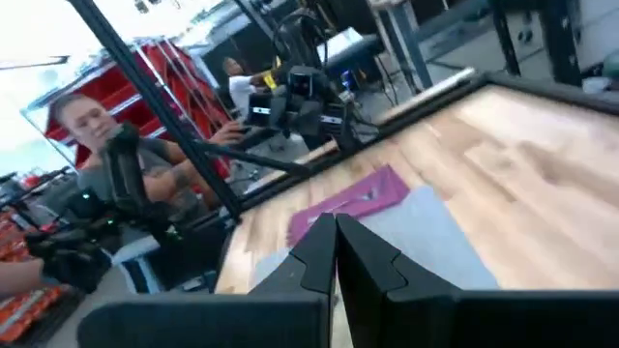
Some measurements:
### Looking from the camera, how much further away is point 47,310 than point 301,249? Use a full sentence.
The depth offset of point 47,310 relative to point 301,249 is 2842 mm.

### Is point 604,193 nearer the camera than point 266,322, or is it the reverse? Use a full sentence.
Between point 604,193 and point 266,322, the one more in the foreground is point 266,322.

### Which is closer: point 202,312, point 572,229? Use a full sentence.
For point 202,312 versus point 572,229, closer to the camera is point 202,312.

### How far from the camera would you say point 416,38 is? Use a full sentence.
From the viewpoint of this photo, point 416,38 is 2796 mm away.

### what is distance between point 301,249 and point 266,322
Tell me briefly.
From point 301,249 to point 266,322 it is 41 mm.

